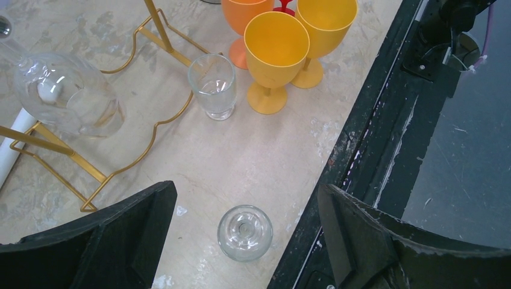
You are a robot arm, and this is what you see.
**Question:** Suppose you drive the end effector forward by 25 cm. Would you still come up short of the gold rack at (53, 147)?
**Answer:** No.

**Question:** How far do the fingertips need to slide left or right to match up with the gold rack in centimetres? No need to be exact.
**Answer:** Left by 27 cm.

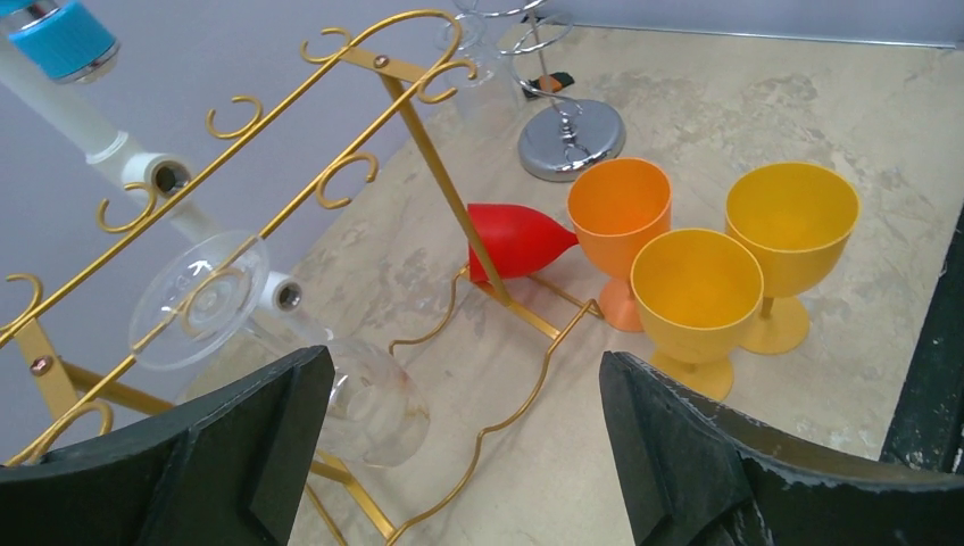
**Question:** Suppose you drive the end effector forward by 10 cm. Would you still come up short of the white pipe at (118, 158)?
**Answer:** Yes.

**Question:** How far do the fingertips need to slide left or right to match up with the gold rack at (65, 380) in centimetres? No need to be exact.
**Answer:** Left by 18 cm.

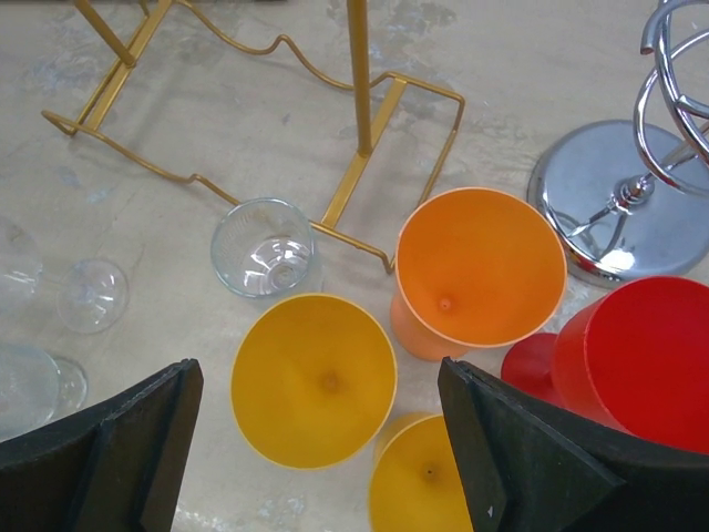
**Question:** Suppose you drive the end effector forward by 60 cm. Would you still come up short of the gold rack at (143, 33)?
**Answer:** No.

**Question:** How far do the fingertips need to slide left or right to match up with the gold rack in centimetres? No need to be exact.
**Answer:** Left by 16 cm.

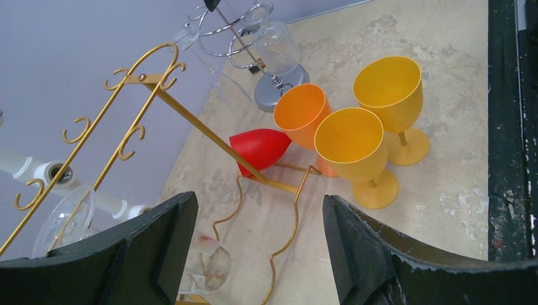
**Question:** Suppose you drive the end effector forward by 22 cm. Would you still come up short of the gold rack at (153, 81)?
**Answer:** No.

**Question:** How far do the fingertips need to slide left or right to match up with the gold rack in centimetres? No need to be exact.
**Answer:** Left by 12 cm.

